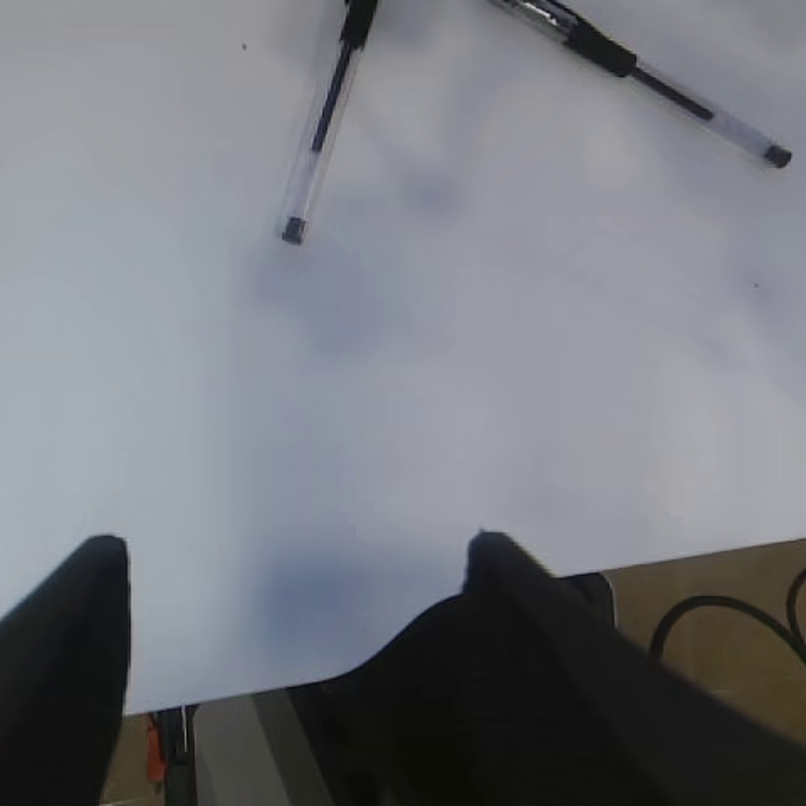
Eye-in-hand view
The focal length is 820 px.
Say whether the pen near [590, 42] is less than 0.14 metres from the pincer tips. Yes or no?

no

